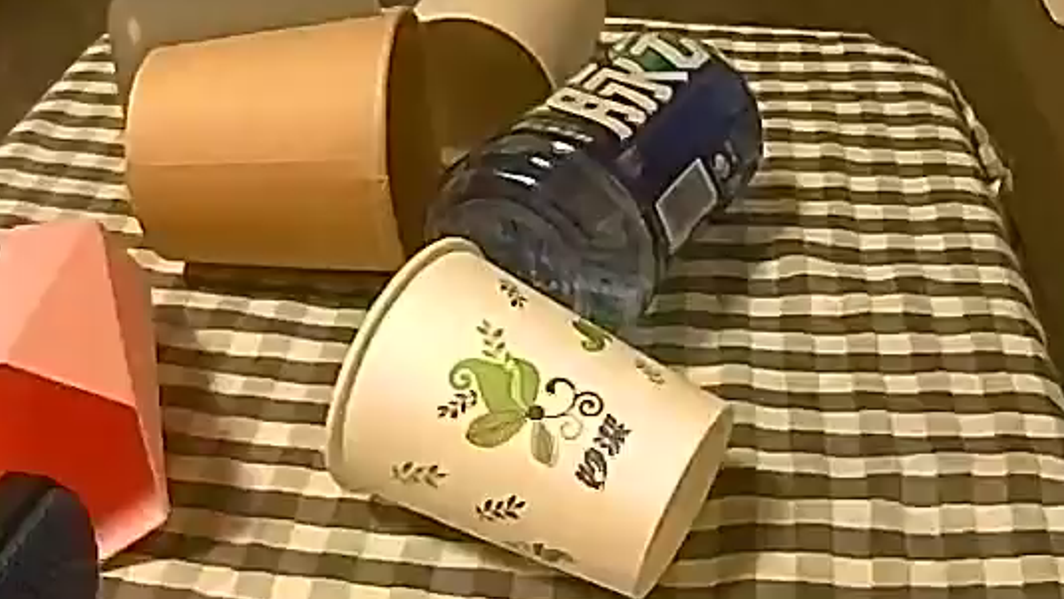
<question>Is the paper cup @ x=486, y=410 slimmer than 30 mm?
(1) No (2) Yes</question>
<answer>(1)</answer>
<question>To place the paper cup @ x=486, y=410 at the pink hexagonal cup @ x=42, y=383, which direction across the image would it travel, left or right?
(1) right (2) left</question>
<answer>(2)</answer>
